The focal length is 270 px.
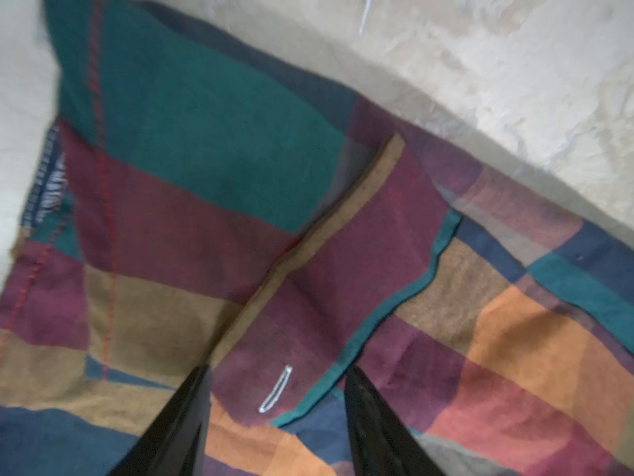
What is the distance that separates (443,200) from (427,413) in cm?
7.8

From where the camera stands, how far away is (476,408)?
11.9 centimetres

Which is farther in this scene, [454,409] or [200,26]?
[454,409]

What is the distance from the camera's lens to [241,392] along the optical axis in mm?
101

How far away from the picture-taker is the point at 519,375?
0.412 feet

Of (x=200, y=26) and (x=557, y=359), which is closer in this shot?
(x=200, y=26)

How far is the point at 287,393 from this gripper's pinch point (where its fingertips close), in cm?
1.1

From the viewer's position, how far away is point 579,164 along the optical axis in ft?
0.443

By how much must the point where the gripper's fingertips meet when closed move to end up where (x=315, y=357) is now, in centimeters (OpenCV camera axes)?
(1.4, -0.7, 0.7)

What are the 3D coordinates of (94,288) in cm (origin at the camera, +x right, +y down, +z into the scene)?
(-8.5, 1.8, 9.0)

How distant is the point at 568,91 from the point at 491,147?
0.118 feet

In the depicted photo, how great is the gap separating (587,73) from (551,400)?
12.8cm

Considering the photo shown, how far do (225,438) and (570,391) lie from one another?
15.4 centimetres

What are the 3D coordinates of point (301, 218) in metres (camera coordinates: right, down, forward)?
(-0.007, -0.007, 0.098)

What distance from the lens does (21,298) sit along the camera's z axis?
0.084 meters

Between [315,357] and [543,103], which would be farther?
[543,103]

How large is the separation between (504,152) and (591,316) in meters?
0.080

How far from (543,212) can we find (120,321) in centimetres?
16.3

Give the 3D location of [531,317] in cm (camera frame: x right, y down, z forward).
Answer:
(8.9, 3.1, 12.9)

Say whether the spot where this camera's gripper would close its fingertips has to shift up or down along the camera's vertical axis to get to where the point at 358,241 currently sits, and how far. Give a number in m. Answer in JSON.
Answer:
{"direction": "up", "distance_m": 0.047}

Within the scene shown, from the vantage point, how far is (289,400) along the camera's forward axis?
103mm

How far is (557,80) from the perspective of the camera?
4.86 inches

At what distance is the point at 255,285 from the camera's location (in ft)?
0.334

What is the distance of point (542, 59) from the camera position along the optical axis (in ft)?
0.393

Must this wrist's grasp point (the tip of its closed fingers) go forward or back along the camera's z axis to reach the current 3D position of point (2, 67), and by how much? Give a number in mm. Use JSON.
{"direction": "back", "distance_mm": 18}
